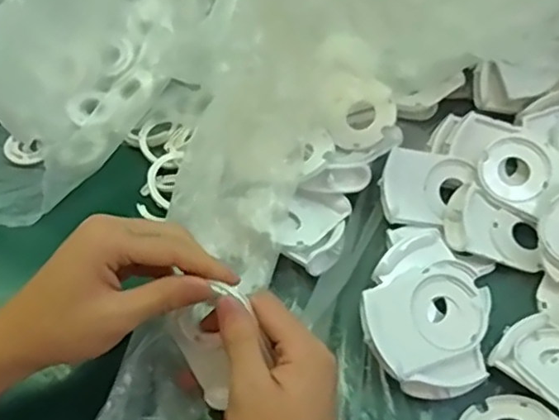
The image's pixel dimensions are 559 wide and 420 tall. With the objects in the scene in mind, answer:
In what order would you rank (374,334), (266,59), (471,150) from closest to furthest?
(374,334) < (266,59) < (471,150)

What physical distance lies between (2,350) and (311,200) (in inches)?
9.95

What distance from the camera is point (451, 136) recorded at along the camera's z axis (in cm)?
52.5

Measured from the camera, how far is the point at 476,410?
0.412 metres

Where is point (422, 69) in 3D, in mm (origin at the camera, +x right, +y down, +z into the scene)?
(111, -110, 527)

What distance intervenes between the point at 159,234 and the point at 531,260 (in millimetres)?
279

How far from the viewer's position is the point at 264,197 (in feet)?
1.521

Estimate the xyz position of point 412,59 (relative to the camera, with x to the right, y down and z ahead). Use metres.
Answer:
(0.104, -0.118, 0.528)

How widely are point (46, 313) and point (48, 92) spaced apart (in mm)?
286

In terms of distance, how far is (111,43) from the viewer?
1.919ft

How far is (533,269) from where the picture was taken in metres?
0.480

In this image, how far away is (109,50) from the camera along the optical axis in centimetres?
57.9

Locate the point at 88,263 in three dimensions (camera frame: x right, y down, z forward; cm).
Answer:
(-10.3, 2.9, 33.8)

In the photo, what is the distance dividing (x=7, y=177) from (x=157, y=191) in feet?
0.416

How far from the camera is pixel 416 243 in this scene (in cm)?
45.4

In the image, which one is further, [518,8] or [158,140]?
[158,140]

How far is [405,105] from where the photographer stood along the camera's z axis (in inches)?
20.88

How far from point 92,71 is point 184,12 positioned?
0.107 m

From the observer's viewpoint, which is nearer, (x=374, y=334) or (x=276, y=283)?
(x=374, y=334)

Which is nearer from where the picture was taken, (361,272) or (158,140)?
(361,272)

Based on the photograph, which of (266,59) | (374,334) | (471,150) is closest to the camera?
(374,334)

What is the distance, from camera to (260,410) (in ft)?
1.112

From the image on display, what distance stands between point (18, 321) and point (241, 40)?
23.7cm
